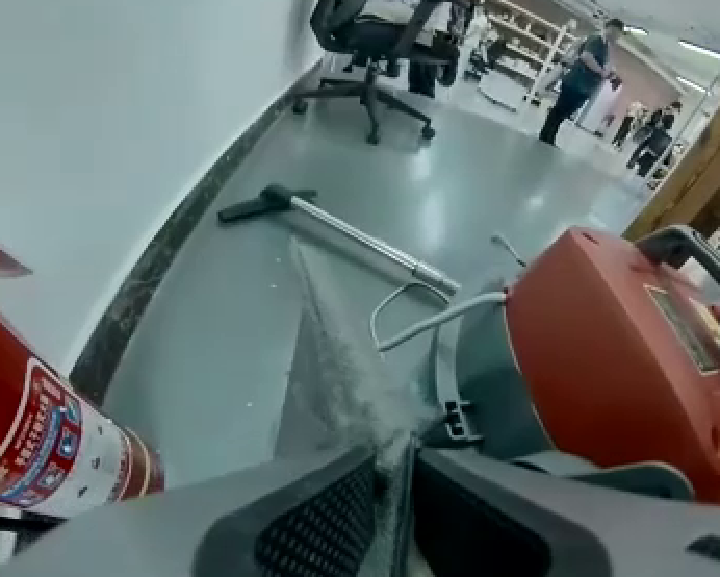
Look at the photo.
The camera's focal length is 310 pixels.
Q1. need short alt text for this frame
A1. Wrist-camera view of a gripper near a red machine and a metal floor wand in a workspace.

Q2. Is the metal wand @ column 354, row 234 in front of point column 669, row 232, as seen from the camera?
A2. No.

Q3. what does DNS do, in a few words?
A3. translates domain names to IP addresses

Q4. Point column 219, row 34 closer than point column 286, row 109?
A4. Yes.

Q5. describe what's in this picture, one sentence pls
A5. A gripper's dark fingers hold some grey dusty or fuzzy material above a grey floor, with a red canister machine, a metal tube with a black floor head, an office chair and people in the background.

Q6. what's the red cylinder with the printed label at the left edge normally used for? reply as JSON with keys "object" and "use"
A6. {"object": "fire extinguisher", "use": "putting out small fires"}

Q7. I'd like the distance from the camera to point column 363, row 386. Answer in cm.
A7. 11.4

